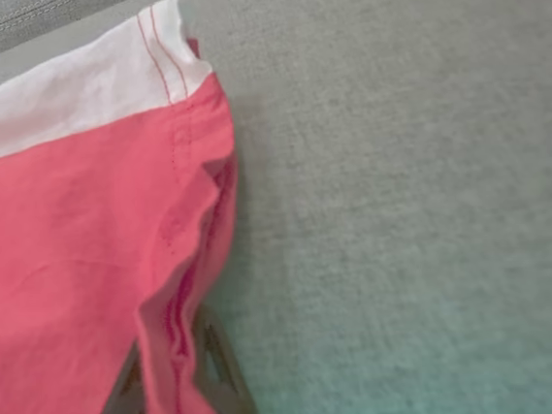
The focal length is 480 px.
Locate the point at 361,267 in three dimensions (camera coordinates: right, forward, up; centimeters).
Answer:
(1.9, 11.3, -1.4)

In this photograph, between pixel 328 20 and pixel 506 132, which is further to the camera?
pixel 328 20

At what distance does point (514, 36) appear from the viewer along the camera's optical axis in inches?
6.30

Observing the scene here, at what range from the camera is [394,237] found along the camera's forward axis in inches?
4.62

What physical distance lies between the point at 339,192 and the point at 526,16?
0.09 m

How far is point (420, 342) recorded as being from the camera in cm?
10.0

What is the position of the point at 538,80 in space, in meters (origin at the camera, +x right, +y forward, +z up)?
(0.066, 0.145, 0.031)

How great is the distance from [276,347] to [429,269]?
0.04 meters

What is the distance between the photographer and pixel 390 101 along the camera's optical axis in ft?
0.49

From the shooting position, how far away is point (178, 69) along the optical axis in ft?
0.51

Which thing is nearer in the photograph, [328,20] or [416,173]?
[416,173]

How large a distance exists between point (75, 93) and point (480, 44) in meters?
0.12

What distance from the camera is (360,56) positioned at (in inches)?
6.58

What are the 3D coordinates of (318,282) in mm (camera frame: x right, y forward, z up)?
(10, 112, -17)

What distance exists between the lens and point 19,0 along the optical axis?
404mm

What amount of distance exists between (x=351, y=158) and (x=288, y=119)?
0.03 meters

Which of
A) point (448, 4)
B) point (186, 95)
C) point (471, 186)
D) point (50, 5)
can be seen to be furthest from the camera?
point (50, 5)

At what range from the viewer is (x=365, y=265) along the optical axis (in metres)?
0.11

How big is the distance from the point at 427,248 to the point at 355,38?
89mm

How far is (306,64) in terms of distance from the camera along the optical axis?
0.17 metres

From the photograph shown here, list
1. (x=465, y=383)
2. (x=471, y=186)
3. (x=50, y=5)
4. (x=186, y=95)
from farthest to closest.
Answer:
(x=50, y=5), (x=186, y=95), (x=471, y=186), (x=465, y=383)

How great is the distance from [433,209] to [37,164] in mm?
115
